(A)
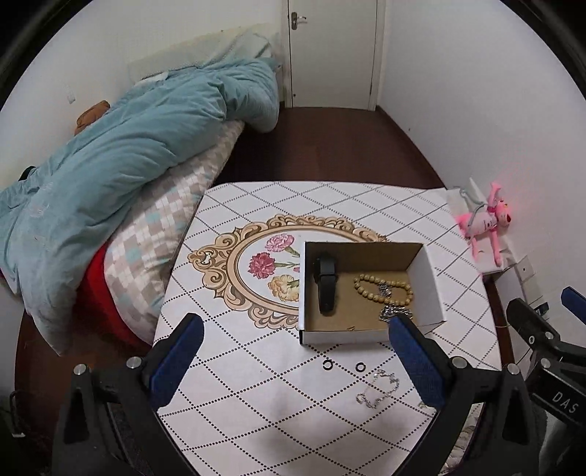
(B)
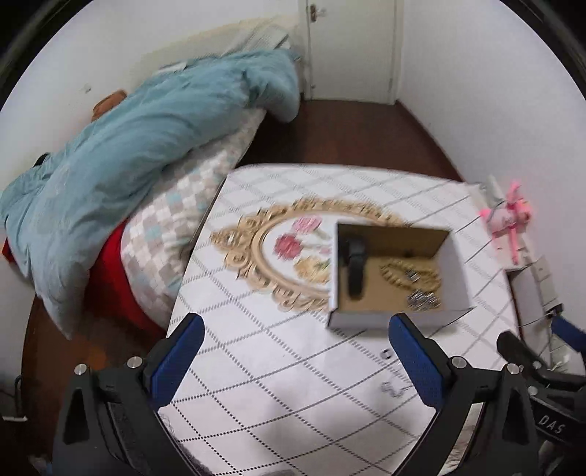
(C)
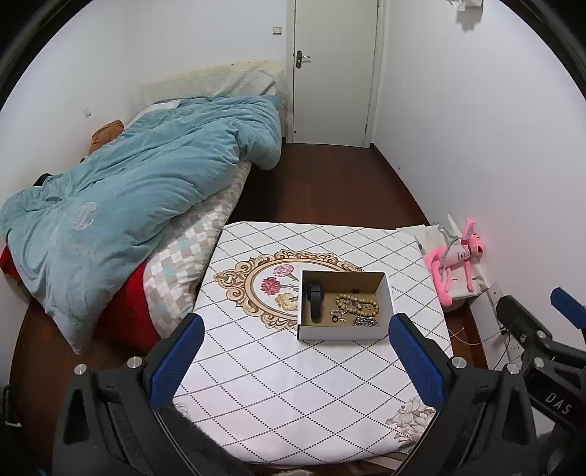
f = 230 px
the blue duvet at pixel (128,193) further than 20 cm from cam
Yep
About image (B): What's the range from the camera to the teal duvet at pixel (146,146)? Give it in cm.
32.7
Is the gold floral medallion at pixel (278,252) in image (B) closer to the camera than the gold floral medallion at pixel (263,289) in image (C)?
Yep
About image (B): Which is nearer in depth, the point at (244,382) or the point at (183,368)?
point at (183,368)
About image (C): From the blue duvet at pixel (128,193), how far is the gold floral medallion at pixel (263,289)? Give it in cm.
41.5
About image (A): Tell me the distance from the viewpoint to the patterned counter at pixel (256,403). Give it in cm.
23.3
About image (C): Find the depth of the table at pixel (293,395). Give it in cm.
33.3
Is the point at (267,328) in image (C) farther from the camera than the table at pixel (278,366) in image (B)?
Yep
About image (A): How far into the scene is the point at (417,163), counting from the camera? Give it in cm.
133.9
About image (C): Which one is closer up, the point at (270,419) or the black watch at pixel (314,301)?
point at (270,419)
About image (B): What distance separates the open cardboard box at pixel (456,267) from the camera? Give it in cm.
24.9
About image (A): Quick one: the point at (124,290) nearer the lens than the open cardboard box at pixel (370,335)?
Nope
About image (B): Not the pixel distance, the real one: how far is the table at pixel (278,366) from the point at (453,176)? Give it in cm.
142.3
